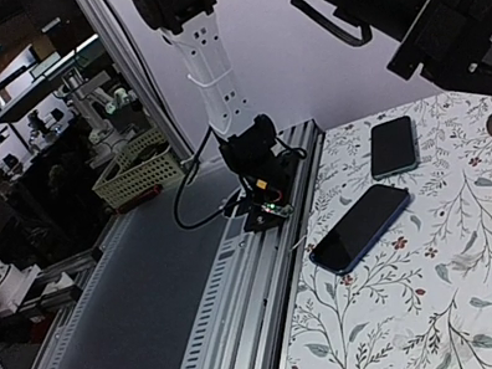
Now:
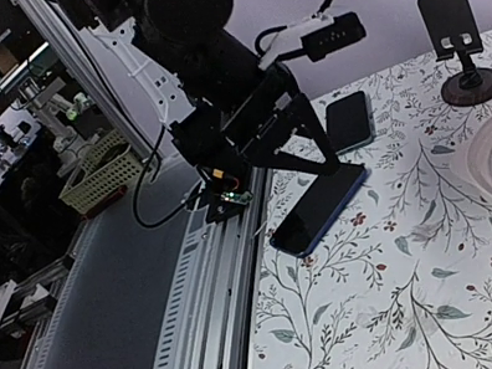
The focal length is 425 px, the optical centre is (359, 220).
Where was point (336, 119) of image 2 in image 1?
[380, 142]
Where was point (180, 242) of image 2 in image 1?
[216, 248]
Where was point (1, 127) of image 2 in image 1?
[35, 112]
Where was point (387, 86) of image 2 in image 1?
[432, 113]
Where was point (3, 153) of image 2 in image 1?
[33, 138]
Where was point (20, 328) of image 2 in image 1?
[40, 314]
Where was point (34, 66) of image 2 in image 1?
[80, 57]
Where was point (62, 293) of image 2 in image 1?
[88, 284]
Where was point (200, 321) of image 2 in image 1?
[233, 327]
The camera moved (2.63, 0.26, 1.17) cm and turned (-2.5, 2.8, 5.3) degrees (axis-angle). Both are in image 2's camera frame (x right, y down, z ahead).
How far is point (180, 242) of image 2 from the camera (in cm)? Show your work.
Match in image 1: (216, 248)
Lens distortion: too large to triangulate
Depth ≈ 62.9 cm
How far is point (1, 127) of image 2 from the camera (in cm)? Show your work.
Match in image 1: (35, 112)
Lens distortion: too large to triangulate
Depth ≈ 287.3 cm
